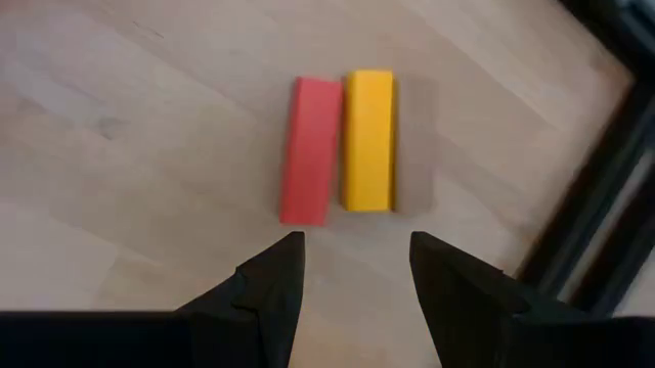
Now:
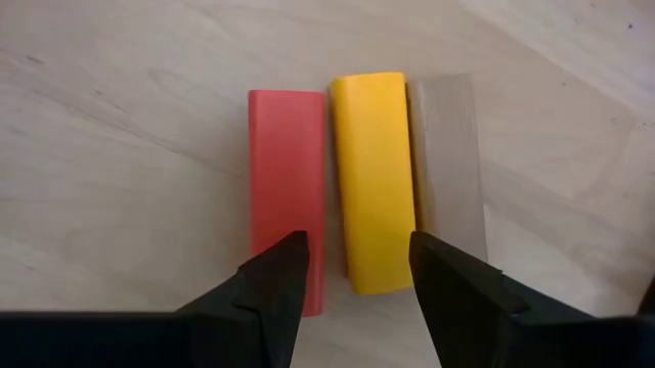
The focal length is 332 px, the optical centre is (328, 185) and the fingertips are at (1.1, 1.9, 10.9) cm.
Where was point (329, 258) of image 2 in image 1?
[330, 192]
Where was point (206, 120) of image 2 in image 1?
[259, 84]
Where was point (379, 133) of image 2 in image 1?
[373, 117]
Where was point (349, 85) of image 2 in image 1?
[358, 78]
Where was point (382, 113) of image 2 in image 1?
[376, 103]
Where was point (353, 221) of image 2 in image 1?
[351, 179]
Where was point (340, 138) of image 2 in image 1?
[349, 113]
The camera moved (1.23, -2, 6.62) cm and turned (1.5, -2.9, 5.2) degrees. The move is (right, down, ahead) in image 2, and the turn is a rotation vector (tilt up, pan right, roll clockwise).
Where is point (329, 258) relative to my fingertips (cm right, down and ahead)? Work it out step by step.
Same point in image 1: (330, 192)
Lens distortion: small
With the camera's turn undone = (330, 192) rotated by (-1.5, 2.9, -5.2) degrees = (348, 200)
Shift in y = 200 - 258 = -58 px
Pixels from centre = 200 - 185 = 15 px
Depth = (focal length * move down - pixels from centre * move ahead) / shift = (332 * (-2) - 15 * 6.62) / (-58) = (-664 - 99.3) / (-58) = -763.3 / (-58) = 13.2 cm
Right of the camera = (x - centre x) * depth / focal length = (329 - 328) * 13.2 / 332 = 0.0 cm
Down from the camera = (y - centre y) * depth / focal length = (258 - 185) * 13.2 / 332 = 2.9 cm
Offset = (right, down, depth) - fingertips = (0.0, 2.9, 13.2) - (1.1, 1.9, 10.9) = (-1.1, 1.0, 2.3) cm
Between the fingers? no
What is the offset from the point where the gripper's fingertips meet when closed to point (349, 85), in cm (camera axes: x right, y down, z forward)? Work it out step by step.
Same point in image 1: (358, 78)
Lens distortion: small
With the camera's turn undone = (358, 78) rotated by (-1.5, 2.9, -5.2) degrees = (365, 84)
Shift in x = 365 - 349 = 16 px
Pixels from centre = 365 - 328 = 37 px
Depth = (focal length * move right - pixels from centre * move ahead) / shift = (332 * 1.23 - 37 * 6.62) / 16 = (408.36 - 244.94) / 16 = 163.42 / 16 = 10.2 cm
Right of the camera = (x - centre x) * depth / focal length = (349 - 328) * 10.2 / 332 = 0.6 cm
Down from the camera = (y - centre y) * depth / focal length = (85 - 185) * 10.2 / 332 = -3.1 cm
Offset = (right, down, depth) - fingertips = (0.6, -3.1, 10.2) - (1.1, 1.9, 10.9) = (-0.5, -5.0, -0.7) cm
Between the fingers? no
